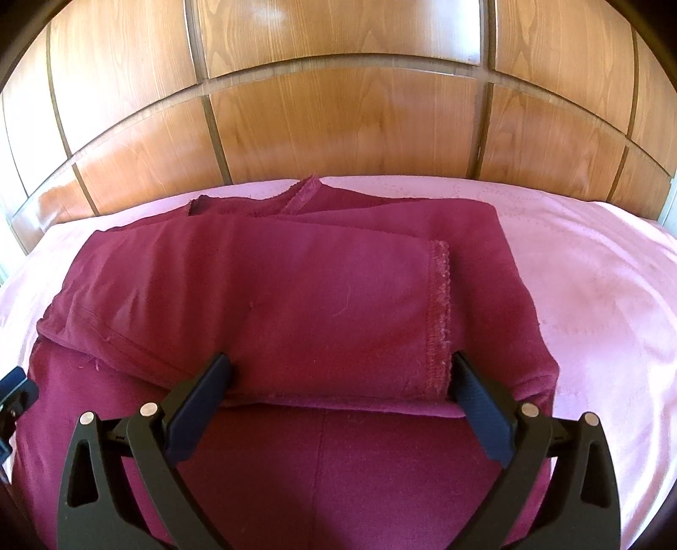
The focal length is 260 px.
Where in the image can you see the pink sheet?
(593, 275)

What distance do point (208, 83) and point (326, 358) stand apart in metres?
0.383

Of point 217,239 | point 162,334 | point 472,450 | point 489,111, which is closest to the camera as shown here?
point 472,450

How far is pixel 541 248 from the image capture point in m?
0.197

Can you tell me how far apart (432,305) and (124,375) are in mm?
172

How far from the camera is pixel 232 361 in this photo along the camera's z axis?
0.359 feet

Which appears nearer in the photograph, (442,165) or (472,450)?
(472,450)

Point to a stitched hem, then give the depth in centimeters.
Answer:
(440, 313), 11.0 centimeters

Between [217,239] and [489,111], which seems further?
[489,111]

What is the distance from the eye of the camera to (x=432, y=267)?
4.95 inches

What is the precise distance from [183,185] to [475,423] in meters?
0.489

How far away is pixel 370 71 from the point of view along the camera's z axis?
9.56 inches

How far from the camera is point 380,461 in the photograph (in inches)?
3.43

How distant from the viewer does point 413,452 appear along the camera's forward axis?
0.089 metres

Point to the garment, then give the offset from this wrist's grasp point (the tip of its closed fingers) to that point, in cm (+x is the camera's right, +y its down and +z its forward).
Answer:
(275,304), offset (-3.2, -2.7, -0.5)

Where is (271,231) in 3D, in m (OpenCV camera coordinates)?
(-0.040, -0.032, 0.148)

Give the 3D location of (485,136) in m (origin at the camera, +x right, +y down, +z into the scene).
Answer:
(0.213, -0.216, 0.292)

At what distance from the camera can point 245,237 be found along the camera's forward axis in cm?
14.5

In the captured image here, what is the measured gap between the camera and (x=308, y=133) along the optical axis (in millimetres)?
314

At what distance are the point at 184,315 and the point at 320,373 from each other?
0.258 feet
